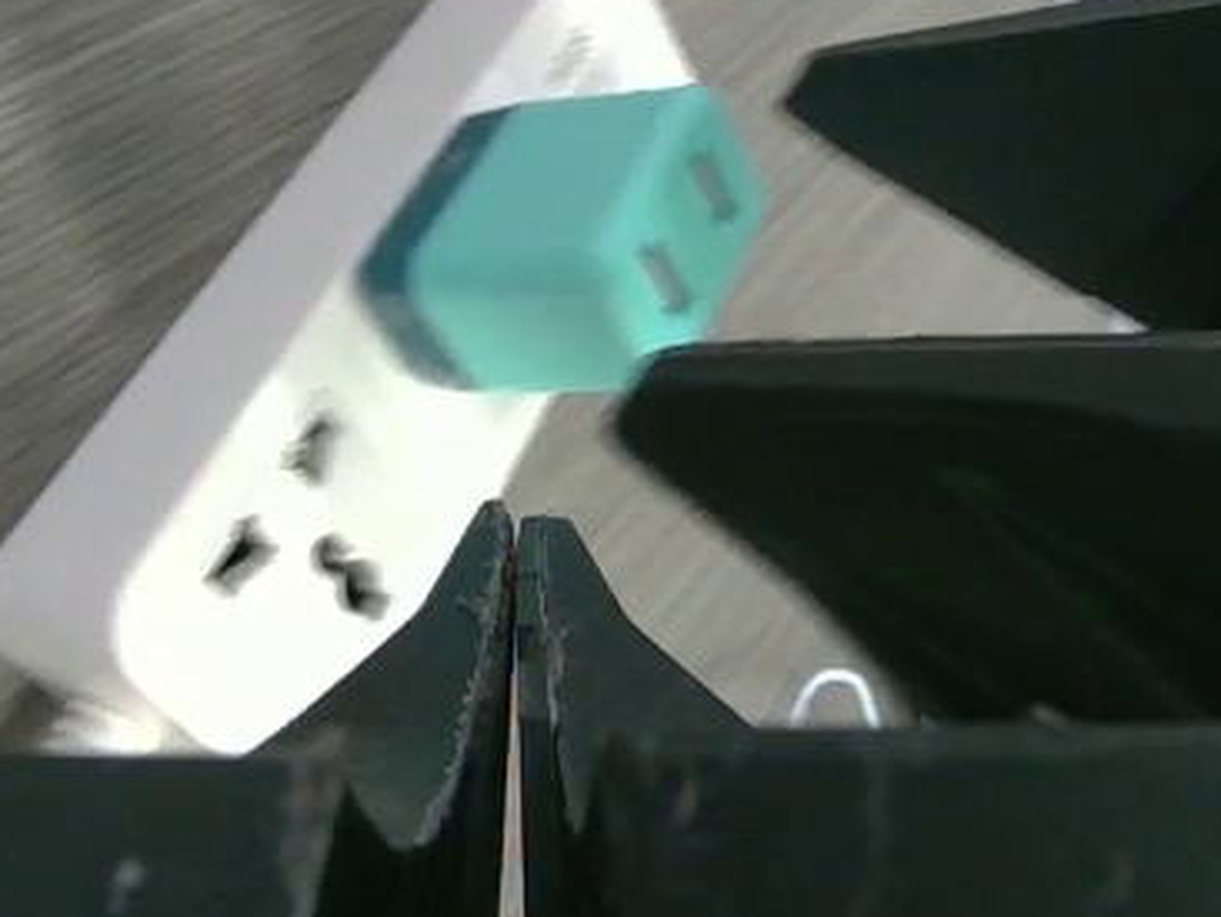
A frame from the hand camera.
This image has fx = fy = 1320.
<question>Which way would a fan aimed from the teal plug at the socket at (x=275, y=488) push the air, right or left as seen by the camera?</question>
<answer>Left</answer>
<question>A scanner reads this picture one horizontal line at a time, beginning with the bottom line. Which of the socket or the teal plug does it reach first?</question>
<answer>The socket</answer>
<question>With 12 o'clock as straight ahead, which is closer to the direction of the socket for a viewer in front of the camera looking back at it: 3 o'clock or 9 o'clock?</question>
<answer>3 o'clock</answer>
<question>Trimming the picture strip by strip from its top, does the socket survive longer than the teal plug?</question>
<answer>Yes</answer>
